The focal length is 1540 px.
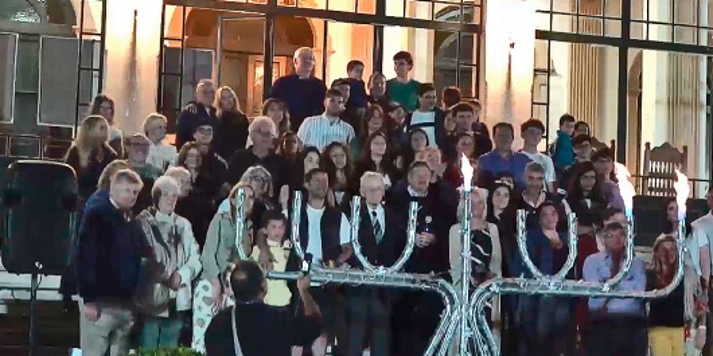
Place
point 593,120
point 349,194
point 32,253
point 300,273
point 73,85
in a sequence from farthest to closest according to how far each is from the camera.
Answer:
point 593,120
point 73,85
point 349,194
point 32,253
point 300,273

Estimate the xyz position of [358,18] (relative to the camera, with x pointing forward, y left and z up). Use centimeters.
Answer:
(2015, -3, 209)

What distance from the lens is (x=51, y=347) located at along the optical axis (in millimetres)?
13465

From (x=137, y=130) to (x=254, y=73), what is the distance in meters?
2.30

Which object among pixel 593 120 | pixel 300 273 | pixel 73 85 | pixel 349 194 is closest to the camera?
pixel 300 273

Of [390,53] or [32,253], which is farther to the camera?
[390,53]

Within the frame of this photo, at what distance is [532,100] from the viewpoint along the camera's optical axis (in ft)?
66.5

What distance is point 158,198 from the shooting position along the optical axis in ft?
40.6

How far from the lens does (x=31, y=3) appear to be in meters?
18.7

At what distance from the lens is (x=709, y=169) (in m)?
22.0

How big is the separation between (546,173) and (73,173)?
224 inches

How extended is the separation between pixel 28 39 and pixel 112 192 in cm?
753

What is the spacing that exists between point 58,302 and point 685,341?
227 inches

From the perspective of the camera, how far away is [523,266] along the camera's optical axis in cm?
1307

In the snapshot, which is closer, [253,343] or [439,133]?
[253,343]

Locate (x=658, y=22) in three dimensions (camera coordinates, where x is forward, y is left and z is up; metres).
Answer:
(21.76, -4.25, 2.20)

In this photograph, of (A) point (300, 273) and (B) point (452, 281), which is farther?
(B) point (452, 281)

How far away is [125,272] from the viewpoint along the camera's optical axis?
11.8m

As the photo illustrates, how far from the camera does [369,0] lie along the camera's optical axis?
2031cm

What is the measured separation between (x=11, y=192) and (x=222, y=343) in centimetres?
298

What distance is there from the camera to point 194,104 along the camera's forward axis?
49.9 feet

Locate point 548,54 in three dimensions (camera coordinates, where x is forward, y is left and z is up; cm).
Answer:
(2078, -258, 166)

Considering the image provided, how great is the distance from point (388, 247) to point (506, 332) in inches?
62.4
